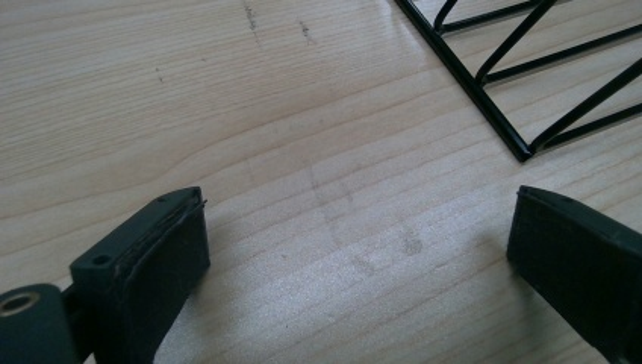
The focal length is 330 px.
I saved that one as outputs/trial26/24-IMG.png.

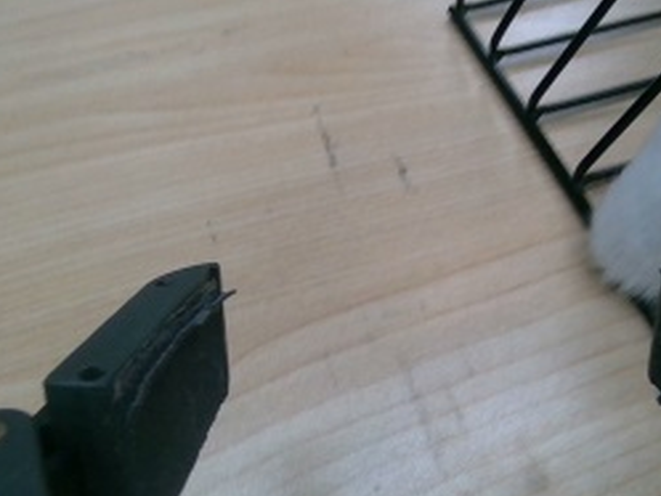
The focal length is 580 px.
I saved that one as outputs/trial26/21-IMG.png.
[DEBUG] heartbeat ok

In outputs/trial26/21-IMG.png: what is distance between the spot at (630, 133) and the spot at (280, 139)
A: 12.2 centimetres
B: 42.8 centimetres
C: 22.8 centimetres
A
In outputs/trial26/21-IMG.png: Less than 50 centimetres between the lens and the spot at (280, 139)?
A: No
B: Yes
B
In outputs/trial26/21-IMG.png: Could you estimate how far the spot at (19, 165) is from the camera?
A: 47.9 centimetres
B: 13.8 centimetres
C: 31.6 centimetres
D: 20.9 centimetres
D
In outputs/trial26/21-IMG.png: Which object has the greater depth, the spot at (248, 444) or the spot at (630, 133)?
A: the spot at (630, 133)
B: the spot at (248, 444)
A
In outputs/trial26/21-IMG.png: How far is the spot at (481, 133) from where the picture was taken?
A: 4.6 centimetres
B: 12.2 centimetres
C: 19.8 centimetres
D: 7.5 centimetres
C
